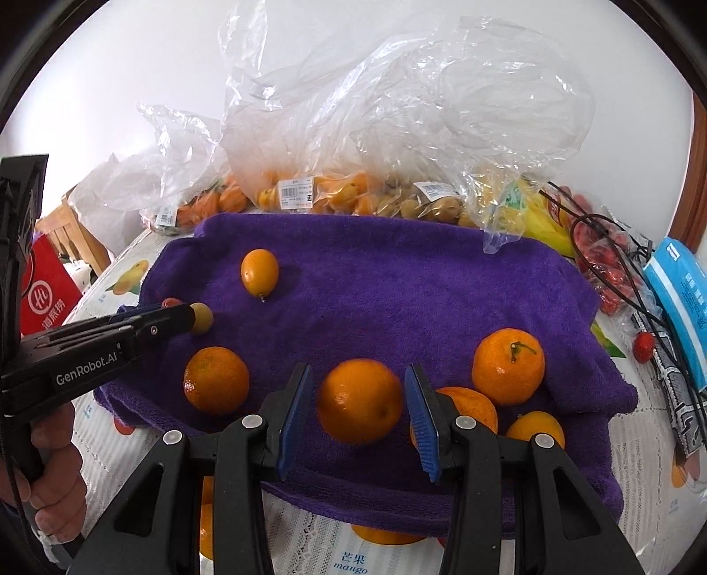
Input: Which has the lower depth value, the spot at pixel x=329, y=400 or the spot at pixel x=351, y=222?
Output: The spot at pixel x=329, y=400.
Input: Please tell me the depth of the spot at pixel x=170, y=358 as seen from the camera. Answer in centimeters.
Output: 17.3 cm.
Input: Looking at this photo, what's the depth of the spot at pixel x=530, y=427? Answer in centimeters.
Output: 10.3 cm.
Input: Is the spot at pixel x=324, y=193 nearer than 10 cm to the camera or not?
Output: No.
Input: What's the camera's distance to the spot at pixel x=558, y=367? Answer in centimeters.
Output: 13.1 cm.
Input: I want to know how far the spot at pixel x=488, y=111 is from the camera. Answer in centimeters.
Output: 15.9 cm.
